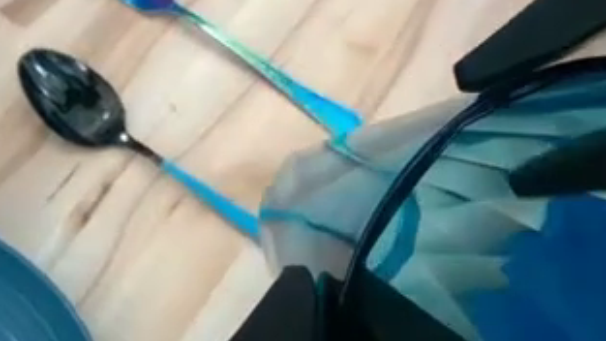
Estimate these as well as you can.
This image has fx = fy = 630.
the surface at (136, 115)–the fork at (194, 14) distance: 78mm
farther-by the surface at (117, 18) vs the surface at (577, 31): 292mm
measured distance the surface at (388, 30) to the surface at (231, 138): 138mm
